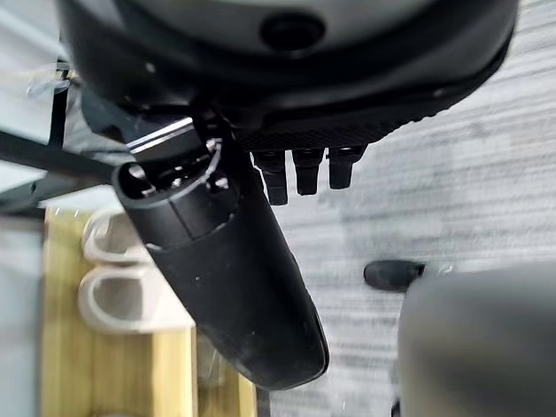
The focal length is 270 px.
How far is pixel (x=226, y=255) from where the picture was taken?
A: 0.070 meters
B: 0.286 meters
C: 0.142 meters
A
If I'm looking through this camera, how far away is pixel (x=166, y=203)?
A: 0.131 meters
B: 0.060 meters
B
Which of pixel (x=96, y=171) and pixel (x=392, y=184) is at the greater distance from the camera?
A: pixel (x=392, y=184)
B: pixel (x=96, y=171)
A
